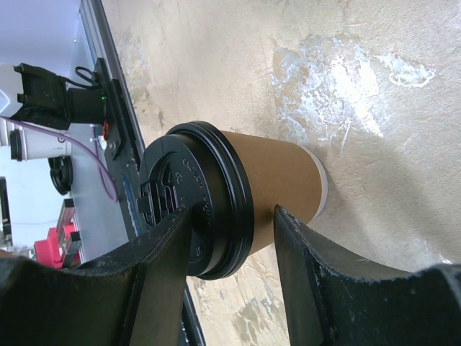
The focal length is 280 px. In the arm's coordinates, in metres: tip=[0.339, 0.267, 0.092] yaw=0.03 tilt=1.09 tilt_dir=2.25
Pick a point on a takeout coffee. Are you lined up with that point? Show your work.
Takeout coffee: at (277, 180)
Where the gripper would land if lowered straight down: (233, 211)
Offset right in the image ≈ 0.010 m
Offset up in the image ≈ 0.016 m
Image right, in the arm's axes = (cos(yaw), sin(yaw)) = (cos(0.03), sin(0.03)) = (1.000, 0.030)
Image up, in the arm's axes = (-sin(yaw), cos(yaw)) = (-0.030, 1.000)
Move = offset right · image right + offset up · image up = 0.010 · (1.000, 0.030) + 0.016 · (-0.030, 1.000) = (0.010, 0.016) m
Target = tip + move = (0.339, 0.267) + (0.010, 0.016) = (0.349, 0.283) m
Length of the move = √(0.010² + 0.016²) = 0.019 m
Lined up (within 0.02 m)? 0.019 < 0.02, so yes
